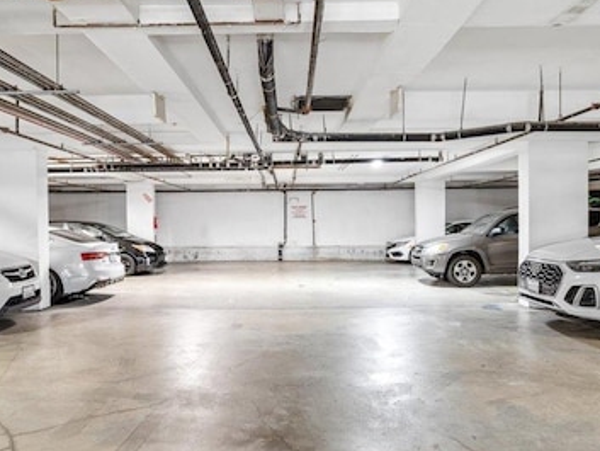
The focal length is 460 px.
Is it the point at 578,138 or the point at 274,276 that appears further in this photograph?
the point at 274,276

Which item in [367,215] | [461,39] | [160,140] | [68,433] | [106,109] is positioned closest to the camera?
[68,433]

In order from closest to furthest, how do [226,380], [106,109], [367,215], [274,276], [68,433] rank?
[68,433] < [226,380] < [106,109] < [274,276] < [367,215]

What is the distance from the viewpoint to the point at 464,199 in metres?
16.7

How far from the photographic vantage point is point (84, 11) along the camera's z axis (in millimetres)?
3337

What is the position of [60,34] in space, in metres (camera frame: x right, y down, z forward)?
(-2.17, -1.71, 4.14)

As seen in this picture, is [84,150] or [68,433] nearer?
[68,433]

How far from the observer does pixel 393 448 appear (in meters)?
2.65

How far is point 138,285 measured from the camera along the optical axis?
9.72m

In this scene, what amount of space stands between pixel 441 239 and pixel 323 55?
233 inches

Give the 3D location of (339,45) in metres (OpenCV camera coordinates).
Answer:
(0.37, -1.74, 4.53)

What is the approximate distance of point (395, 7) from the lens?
3545mm

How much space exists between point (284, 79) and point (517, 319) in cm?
425

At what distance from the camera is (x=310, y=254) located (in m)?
16.0

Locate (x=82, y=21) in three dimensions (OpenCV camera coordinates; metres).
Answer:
(-1.62, -1.51, 3.42)

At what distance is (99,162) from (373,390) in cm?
823

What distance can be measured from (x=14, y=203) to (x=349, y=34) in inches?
228

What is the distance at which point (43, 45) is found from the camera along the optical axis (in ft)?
14.5

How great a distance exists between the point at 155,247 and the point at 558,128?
9309mm

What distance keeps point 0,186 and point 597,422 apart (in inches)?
314

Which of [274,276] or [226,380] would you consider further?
[274,276]

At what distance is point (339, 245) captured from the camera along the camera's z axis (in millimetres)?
16044

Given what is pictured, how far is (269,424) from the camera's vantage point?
9.72 ft
